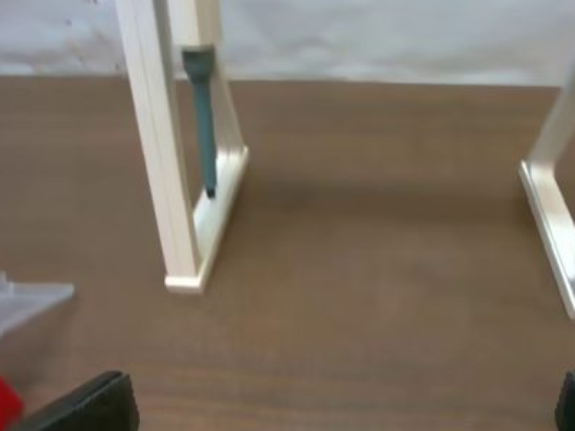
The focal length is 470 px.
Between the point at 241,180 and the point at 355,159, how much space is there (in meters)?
0.111

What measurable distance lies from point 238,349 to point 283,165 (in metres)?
0.201

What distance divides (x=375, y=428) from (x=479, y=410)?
64mm

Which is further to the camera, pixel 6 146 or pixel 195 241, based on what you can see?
pixel 6 146

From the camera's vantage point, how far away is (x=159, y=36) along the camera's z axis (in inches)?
10.28

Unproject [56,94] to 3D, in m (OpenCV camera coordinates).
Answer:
(-0.265, -0.140, 0.587)

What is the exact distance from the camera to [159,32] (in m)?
0.260

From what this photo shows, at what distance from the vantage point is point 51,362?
0.316 meters

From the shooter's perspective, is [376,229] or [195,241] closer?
[195,241]

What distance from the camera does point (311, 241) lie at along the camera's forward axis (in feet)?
1.241

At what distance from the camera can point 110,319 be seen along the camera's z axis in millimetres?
337

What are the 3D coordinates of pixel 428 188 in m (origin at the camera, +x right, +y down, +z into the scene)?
(0.129, -0.025, 0.419)

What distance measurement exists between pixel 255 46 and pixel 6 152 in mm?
284

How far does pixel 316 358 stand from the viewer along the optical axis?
0.301m

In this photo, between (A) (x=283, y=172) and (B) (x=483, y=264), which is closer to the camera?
(B) (x=483, y=264)

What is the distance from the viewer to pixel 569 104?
33.9cm

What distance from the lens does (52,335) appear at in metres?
0.332
